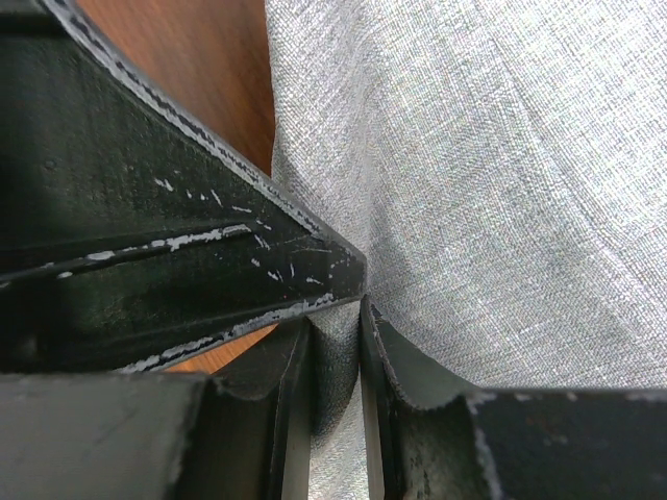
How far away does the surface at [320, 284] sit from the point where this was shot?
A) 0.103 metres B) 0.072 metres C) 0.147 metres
A) 0.103 metres
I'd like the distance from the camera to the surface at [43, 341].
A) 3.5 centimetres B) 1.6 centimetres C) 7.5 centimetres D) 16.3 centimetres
C) 7.5 centimetres
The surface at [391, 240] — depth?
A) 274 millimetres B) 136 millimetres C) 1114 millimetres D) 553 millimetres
B) 136 millimetres
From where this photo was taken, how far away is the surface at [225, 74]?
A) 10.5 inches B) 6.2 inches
B) 6.2 inches
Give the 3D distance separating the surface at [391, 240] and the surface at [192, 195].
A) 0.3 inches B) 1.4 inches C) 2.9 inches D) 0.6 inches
C) 2.9 inches
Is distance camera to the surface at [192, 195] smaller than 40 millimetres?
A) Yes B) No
B) No
